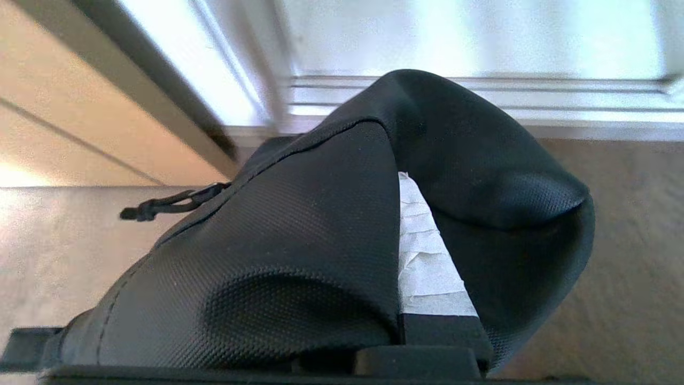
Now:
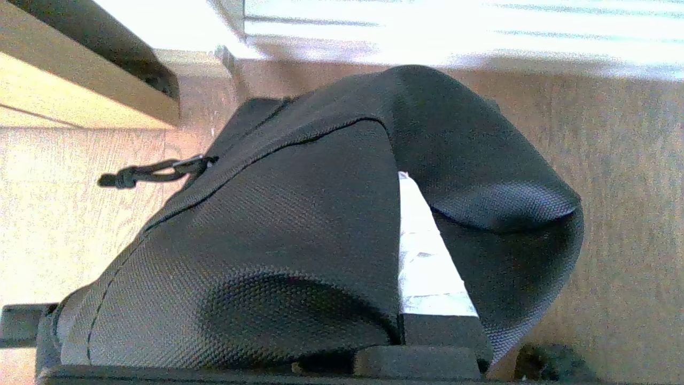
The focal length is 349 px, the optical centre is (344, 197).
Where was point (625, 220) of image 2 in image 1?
[624, 261]
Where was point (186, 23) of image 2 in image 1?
[252, 106]
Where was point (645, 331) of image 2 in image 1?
[666, 372]
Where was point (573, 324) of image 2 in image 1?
[589, 362]
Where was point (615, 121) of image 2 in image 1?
[599, 175]
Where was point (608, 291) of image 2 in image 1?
[620, 329]
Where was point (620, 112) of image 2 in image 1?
[602, 168]
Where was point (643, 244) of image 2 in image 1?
[645, 283]
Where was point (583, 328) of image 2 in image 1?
[600, 366]
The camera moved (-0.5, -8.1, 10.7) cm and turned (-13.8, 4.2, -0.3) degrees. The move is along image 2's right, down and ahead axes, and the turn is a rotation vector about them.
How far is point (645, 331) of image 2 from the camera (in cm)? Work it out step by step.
Same point in image 1: (666, 372)
Lens distortion: small
Without the rotation = (666, 372) rotated by (13.8, -4.2, 0.3) degrees = (598, 271)
Shift in y = 271 − 331 = -60 px
Pixels from centre = 271 − 197 = 74 px
Depth = (focal length × move down − pixels from centre × move ahead) ÷ shift = (349 × (-8.1) − 74 × 10.7) ÷ (-60) = (-2826.9 − 791.8) ÷ (-60) = -3618.7 ÷ (-60) = 60.3 cm
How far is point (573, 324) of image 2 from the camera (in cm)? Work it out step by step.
Same point in image 1: (589, 362)
Lens distortion: small
Without the rotation = (589, 362) rotated by (13.8, -4.2, 0.3) degrees = (536, 264)
Shift in y = 264 − 324 = -60 px
Pixels from centre = 264 − 197 = 67 px
Depth = (focal length × move down − pixels from centre × move ahead) ÷ shift = (349 × (-8.1) − 67 × 10.7) ÷ (-60) = (-2826.9 − 716.9) ÷ (-60) = -3543.8 ÷ (-60) = 59.1 cm
